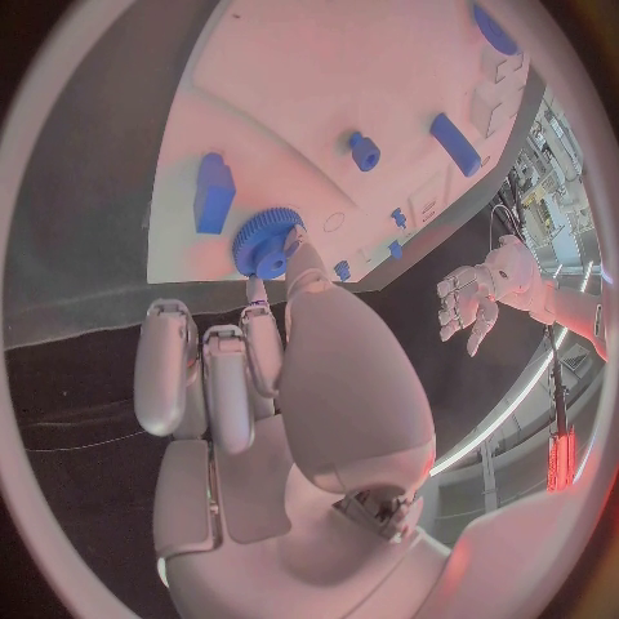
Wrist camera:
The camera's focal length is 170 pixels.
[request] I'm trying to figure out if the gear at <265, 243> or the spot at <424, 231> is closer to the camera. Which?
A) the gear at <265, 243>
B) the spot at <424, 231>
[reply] A
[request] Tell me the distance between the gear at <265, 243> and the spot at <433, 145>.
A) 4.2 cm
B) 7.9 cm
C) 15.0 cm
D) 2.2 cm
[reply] C
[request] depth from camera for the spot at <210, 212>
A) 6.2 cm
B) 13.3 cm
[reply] A
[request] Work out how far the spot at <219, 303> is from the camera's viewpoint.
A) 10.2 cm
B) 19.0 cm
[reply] B
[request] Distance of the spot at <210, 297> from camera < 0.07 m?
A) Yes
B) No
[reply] B
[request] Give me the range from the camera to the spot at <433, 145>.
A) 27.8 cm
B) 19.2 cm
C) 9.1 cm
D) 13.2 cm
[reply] C
